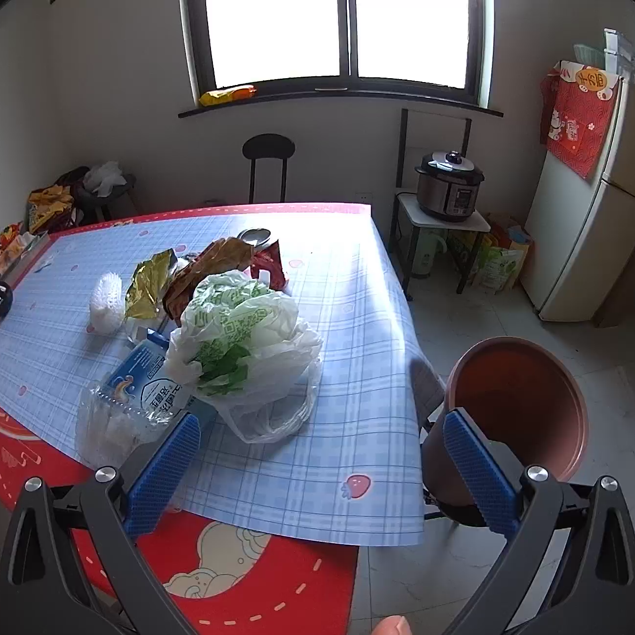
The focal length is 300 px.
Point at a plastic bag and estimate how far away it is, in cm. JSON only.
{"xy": [243, 349], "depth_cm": 31.2}
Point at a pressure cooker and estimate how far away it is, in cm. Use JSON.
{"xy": [449, 179], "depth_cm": 100.1}
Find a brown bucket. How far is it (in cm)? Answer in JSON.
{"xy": [515, 389], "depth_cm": 45.4}
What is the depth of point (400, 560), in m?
0.714
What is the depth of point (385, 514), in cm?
22.7
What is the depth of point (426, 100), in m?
1.047
